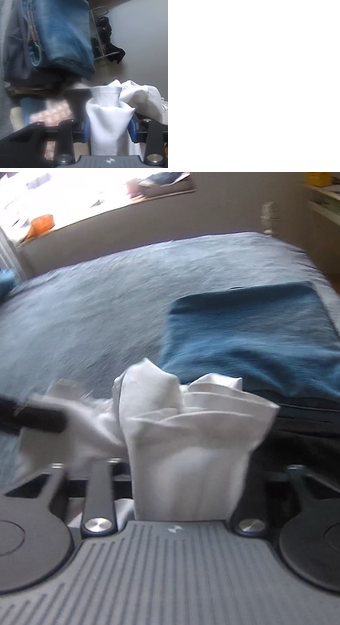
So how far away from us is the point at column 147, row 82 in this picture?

Maybe 1382 millimetres.

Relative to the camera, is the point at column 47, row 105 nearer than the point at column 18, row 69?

No.

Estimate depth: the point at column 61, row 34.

It's about 235 millimetres away.

